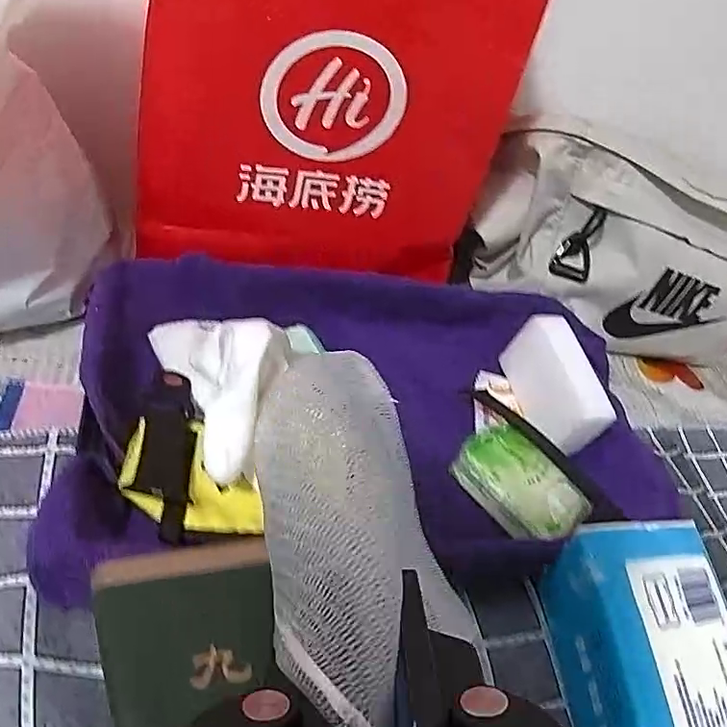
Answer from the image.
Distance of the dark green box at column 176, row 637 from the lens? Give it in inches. 7.4 inches.
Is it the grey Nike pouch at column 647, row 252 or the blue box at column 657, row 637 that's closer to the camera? The blue box.
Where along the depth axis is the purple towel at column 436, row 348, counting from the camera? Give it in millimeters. 416 millimeters.
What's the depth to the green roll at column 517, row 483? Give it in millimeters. 318 millimeters.
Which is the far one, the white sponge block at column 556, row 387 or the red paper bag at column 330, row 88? The white sponge block.
